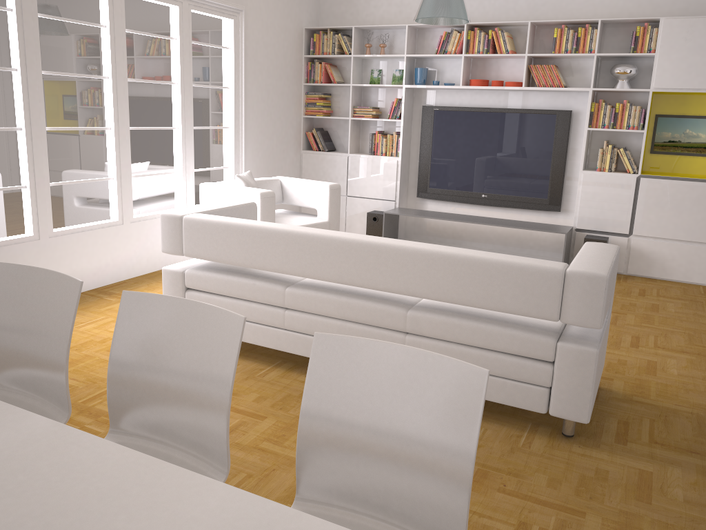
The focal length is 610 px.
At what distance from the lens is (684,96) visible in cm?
597

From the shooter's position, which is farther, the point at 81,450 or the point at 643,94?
the point at 643,94

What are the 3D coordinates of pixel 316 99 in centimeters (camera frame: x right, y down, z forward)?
(-46, -189, 755)

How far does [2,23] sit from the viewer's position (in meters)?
4.14

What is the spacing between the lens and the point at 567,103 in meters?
6.46

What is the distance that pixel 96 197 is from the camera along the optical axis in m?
5.03

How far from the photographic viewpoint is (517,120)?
664 centimetres

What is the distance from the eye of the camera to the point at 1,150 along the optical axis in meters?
4.25

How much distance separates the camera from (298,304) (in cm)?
347

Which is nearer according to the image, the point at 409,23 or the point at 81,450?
the point at 81,450

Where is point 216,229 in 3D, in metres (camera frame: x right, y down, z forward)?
(-0.81, -0.13, 3.63)

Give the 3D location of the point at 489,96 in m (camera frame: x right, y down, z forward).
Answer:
(1.52, -1.73, 6.80)

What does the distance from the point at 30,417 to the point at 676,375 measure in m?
3.60

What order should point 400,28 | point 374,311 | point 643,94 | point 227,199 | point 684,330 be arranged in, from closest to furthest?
1. point 374,311
2. point 684,330
3. point 227,199
4. point 643,94
5. point 400,28

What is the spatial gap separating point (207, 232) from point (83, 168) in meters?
1.84

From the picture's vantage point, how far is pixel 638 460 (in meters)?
2.80

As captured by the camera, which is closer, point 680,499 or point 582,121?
point 680,499

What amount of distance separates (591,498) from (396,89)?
5625 mm

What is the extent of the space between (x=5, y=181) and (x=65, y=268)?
2.67 ft

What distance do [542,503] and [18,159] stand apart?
4.05 meters

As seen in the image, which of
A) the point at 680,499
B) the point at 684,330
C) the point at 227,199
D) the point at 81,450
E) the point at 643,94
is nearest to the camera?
the point at 81,450

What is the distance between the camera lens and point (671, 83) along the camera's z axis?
5.74 metres

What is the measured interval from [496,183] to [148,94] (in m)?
3.77
